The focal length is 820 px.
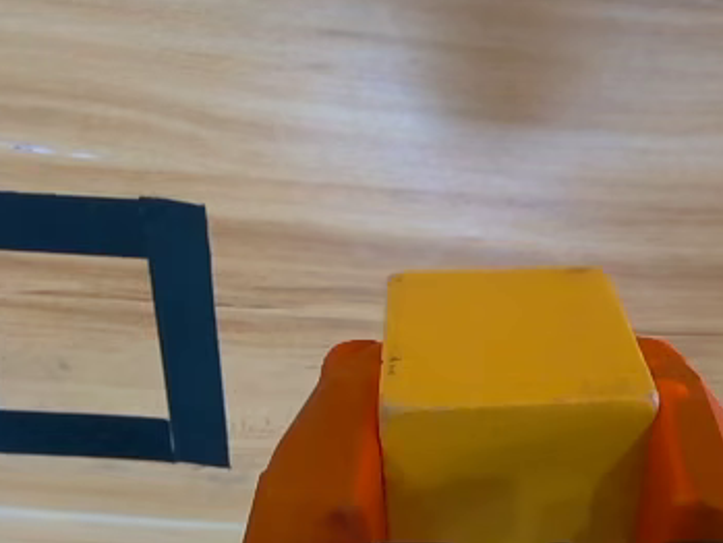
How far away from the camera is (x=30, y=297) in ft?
0.909

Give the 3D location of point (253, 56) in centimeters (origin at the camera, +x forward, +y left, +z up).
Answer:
(23.1, 2.9, 5.8)

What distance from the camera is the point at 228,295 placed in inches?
10.50

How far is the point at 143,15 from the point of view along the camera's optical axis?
0.757 ft

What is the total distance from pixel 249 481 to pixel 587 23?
0.642 feet

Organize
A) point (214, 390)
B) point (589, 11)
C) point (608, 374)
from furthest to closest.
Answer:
point (214, 390) → point (589, 11) → point (608, 374)

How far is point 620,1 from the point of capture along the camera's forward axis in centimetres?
20.9

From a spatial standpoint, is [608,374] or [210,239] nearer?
[608,374]

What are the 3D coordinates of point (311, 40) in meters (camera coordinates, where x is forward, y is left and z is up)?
(0.227, 0.013, 0.062)

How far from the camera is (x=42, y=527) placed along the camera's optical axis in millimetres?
325

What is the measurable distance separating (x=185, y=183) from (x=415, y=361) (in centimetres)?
14.8

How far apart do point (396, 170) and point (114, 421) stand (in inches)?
5.47

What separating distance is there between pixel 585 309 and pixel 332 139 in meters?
0.126

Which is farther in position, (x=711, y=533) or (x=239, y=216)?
(x=239, y=216)

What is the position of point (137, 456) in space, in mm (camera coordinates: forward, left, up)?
(303, 80, -68)

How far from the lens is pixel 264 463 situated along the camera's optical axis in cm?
29.7

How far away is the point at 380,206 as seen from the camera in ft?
0.804

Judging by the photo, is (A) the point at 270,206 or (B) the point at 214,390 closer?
(A) the point at 270,206

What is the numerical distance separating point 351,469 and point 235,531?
222 millimetres

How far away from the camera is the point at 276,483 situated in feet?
0.356

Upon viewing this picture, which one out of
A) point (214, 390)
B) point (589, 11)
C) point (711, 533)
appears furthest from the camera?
point (214, 390)

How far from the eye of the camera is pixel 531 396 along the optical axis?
0.369 ft

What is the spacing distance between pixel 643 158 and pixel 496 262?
2.11 inches
